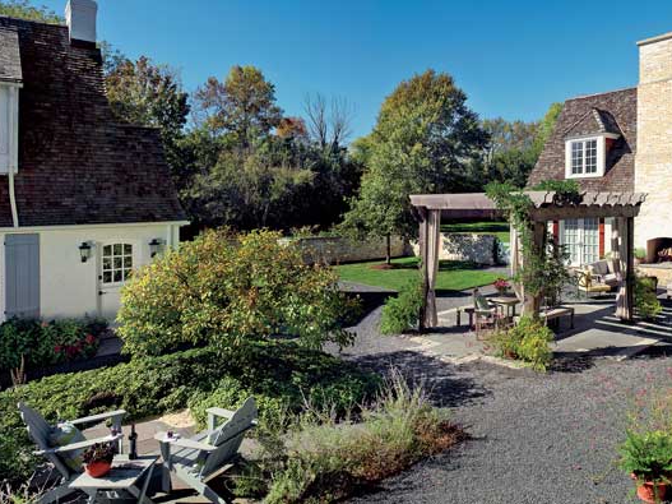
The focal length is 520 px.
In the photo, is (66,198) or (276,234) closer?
(276,234)

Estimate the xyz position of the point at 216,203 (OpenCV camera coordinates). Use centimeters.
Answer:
(-596, -241, 2606)

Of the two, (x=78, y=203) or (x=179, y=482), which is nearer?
(x=179, y=482)

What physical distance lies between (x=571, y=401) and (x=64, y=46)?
13.4m

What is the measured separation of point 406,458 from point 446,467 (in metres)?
0.44

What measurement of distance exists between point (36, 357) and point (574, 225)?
18.9 metres

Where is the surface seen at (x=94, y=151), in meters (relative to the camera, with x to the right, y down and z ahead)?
(-5.67, -2.37, 12.33)

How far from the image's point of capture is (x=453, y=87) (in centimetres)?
4460

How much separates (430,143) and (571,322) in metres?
27.6

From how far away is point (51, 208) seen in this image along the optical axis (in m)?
11.2

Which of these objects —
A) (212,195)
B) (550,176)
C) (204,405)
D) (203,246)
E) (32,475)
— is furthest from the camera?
(212,195)

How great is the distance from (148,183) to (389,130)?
93.4 feet

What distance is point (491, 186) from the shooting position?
10.2m

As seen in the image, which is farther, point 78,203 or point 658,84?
point 658,84

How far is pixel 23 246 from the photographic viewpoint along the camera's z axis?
1063cm

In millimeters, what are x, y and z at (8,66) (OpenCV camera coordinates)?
(-6572, -3710, 10507)

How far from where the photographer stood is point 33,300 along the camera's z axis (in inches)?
424

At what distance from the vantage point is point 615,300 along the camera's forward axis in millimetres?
15267

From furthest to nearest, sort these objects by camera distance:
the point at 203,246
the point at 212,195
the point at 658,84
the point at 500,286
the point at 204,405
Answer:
the point at 212,195 → the point at 658,84 → the point at 500,286 → the point at 203,246 → the point at 204,405

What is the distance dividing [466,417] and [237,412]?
3352 mm

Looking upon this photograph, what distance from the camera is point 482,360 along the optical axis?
9.75 metres

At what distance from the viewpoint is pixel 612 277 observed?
16.3m

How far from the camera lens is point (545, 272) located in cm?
1000
